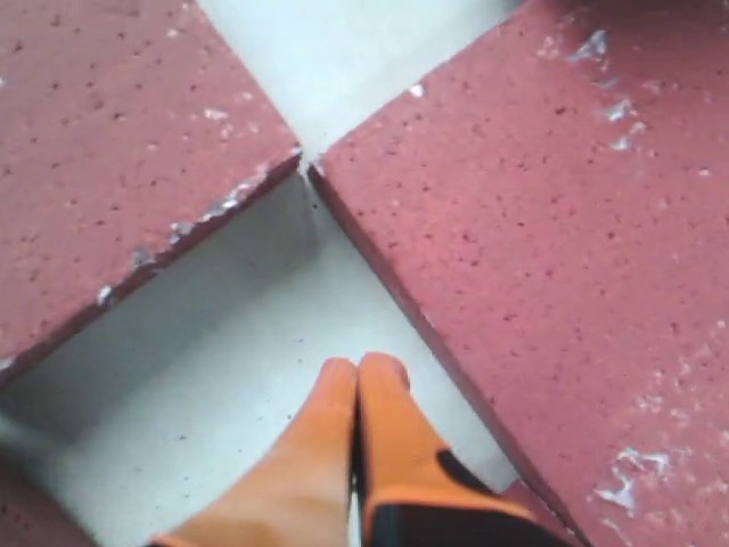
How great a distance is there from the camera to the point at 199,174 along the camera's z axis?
13.5 centimetres

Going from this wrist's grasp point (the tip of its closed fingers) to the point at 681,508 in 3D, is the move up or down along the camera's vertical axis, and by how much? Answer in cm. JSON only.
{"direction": "down", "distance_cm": 3.6}

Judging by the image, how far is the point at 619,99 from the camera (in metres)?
0.146

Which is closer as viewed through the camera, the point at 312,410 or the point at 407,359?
the point at 312,410

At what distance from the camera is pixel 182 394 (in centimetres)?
18.0

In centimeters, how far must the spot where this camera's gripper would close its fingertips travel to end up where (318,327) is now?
6.6

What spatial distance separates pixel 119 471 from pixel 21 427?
0.032 meters

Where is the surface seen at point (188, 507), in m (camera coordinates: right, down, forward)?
(-0.056, 0.082, 0.181)

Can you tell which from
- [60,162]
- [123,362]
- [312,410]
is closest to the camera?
[312,410]

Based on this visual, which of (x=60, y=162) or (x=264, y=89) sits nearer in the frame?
(x=60, y=162)

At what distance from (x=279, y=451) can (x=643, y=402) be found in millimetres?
109

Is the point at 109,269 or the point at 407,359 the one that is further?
the point at 407,359

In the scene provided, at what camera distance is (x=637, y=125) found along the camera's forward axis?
147 mm

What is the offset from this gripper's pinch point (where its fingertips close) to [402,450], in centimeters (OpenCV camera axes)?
(0.6, -0.3, -4.0)

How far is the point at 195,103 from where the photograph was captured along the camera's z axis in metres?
0.135

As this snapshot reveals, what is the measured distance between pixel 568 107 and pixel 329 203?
0.070 metres

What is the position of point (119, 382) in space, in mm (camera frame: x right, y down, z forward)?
(-76, 41, 177)

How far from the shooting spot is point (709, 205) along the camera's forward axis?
0.150 m

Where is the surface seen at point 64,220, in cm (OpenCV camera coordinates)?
(-6.9, -0.7, 13.1)

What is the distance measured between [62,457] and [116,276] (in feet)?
0.264

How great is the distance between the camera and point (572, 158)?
0.145 m

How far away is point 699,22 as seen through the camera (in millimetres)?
149

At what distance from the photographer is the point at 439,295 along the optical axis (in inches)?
5.51

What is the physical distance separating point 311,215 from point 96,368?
0.269 feet

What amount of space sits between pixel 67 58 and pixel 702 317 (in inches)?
6.70

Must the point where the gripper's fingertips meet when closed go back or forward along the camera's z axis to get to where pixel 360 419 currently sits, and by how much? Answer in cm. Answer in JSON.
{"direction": "back", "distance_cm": 2.5}

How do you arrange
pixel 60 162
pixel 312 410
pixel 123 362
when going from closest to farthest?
pixel 312 410
pixel 60 162
pixel 123 362
